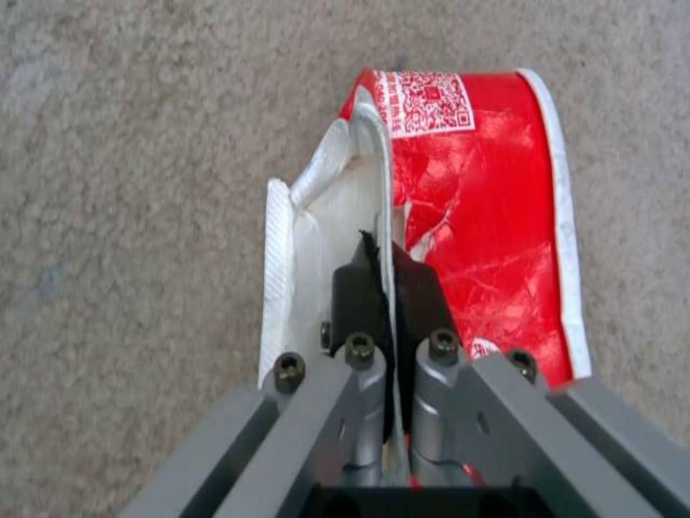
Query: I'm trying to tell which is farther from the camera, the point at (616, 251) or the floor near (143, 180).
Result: the point at (616, 251)
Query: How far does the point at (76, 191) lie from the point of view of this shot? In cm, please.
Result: 10.7 cm
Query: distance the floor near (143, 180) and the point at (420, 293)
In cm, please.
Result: 9.3 cm
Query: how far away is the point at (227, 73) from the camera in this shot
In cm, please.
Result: 12.9 cm
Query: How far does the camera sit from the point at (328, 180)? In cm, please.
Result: 13.2 cm
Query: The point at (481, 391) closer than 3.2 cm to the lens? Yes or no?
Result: no
